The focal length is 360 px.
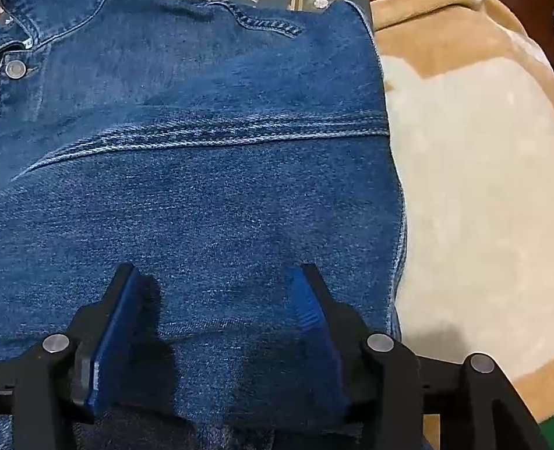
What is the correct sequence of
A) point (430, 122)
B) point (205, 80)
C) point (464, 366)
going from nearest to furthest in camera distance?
point (464, 366), point (205, 80), point (430, 122)

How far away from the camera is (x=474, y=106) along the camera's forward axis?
7.30 inches

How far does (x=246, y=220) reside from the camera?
0.131 metres

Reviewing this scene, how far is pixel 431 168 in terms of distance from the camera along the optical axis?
0.583 ft

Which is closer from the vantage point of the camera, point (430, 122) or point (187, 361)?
point (187, 361)

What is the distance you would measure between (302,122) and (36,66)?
8.14 inches

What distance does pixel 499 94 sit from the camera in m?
0.186

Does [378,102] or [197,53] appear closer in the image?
[378,102]

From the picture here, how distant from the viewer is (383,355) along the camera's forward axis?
77mm

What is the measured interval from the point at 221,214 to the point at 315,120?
0.056 meters

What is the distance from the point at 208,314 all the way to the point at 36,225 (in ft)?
0.253

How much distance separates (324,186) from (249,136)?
1.40 inches

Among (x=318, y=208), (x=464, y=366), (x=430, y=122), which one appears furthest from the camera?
(x=430, y=122)

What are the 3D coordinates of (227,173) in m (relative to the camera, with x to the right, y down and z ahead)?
(-0.019, -0.020, 0.134)

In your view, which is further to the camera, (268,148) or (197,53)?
(197,53)

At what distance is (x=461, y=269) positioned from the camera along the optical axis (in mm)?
157

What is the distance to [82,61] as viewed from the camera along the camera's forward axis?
20.2 cm

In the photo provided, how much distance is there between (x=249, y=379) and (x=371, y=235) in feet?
0.228

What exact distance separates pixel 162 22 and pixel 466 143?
20.8 centimetres

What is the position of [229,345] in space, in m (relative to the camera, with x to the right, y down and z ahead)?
(-0.014, 0.040, 0.114)

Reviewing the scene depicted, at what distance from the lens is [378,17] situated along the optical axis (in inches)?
9.01

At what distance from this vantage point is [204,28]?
0.684 ft

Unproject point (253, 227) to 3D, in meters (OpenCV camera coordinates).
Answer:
(-0.009, 0.001, 0.131)
